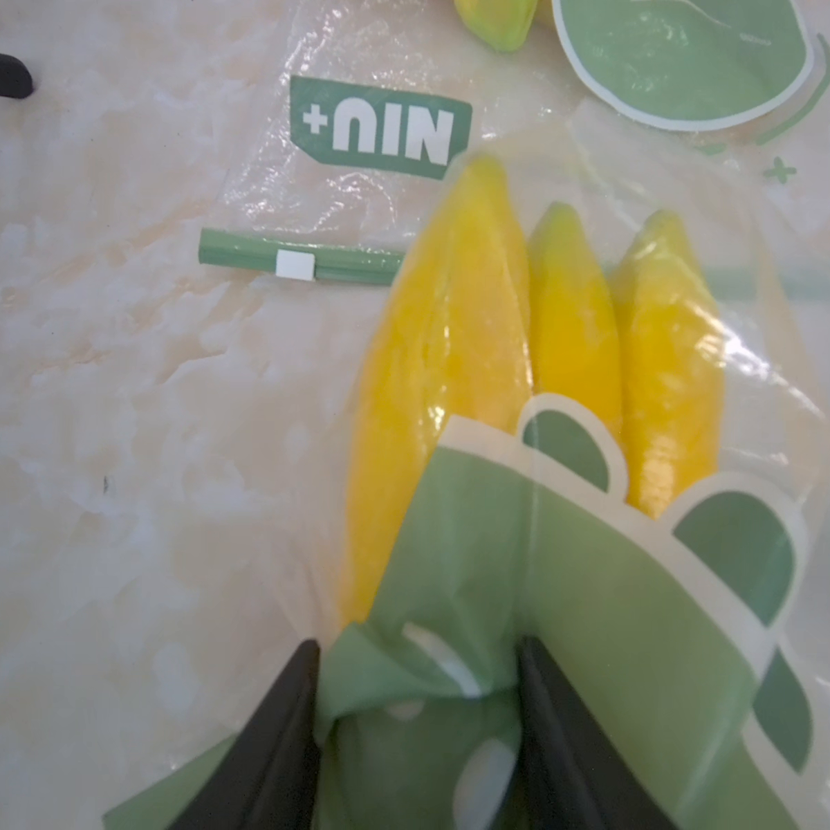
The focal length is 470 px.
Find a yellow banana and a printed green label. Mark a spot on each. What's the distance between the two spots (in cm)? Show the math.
Yellow banana: at (676, 402), depth ≈ 9.8 cm
Printed green label: at (376, 128), depth ≈ 16.6 cm
Gap across the image ≈ 11.5 cm
Depth gap = 16.6 - 9.8 = 6.8 cm
Total distance = √(gap across the image² + depth gap²) = √(11.5² + 6.8²) = 13.4 cm
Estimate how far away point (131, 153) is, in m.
0.207
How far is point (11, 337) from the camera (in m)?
0.187
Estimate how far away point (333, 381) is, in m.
0.174
